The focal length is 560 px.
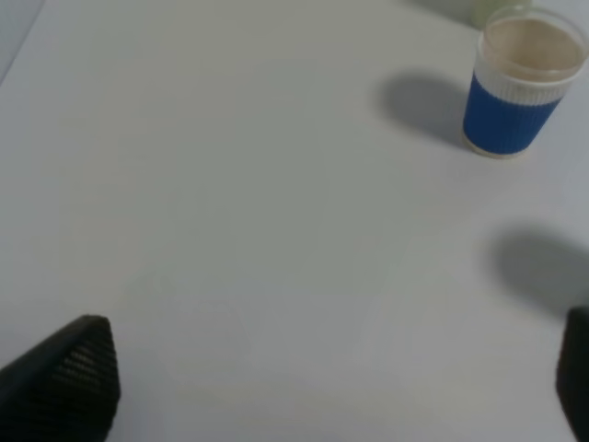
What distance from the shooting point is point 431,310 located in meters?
0.358

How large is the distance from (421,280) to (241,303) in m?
0.119

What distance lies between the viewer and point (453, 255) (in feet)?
1.263

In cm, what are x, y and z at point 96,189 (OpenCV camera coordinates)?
(-14.8, -2.1, 42.3)

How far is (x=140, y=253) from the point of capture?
1.269ft

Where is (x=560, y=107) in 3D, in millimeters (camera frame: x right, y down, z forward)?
(229, -95, 484)

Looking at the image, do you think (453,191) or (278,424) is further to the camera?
(453,191)

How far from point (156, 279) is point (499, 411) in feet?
0.736

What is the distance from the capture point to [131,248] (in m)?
0.390

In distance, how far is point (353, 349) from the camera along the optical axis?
13.43 inches

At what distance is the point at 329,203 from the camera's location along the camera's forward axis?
1.356ft

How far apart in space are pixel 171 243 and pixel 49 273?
8.2cm

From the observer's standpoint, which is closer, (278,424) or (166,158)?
(278,424)

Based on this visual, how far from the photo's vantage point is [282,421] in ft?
1.027

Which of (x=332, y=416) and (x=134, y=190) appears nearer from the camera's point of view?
(x=332, y=416)

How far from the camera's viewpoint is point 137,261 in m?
0.383

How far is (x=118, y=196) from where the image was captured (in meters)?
0.418

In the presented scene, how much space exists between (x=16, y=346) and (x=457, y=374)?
265 millimetres

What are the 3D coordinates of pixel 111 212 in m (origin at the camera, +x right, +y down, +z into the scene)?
(-0.132, -0.004, 0.410)

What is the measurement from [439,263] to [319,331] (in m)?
0.097

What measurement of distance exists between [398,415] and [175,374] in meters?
0.130
